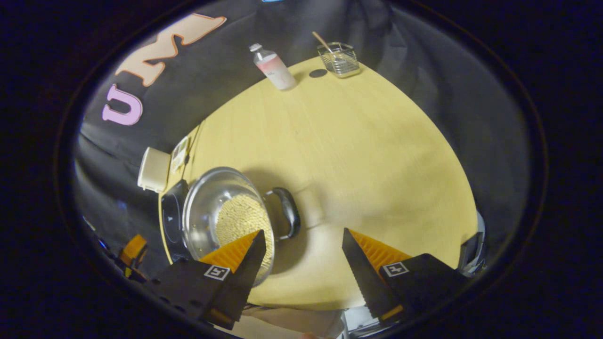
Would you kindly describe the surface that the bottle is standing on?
It is standing on a light yellowish, wood-like tabletop.
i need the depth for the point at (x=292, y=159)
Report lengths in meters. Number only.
0.288
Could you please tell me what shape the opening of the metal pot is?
The opening of the metal pot is round.
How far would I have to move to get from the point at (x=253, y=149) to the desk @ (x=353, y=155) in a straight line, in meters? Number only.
0.227
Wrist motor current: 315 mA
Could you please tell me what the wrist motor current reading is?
315 mA.
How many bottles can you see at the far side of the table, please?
One bottle.
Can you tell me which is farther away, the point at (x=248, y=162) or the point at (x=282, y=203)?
point at (x=248, y=162)
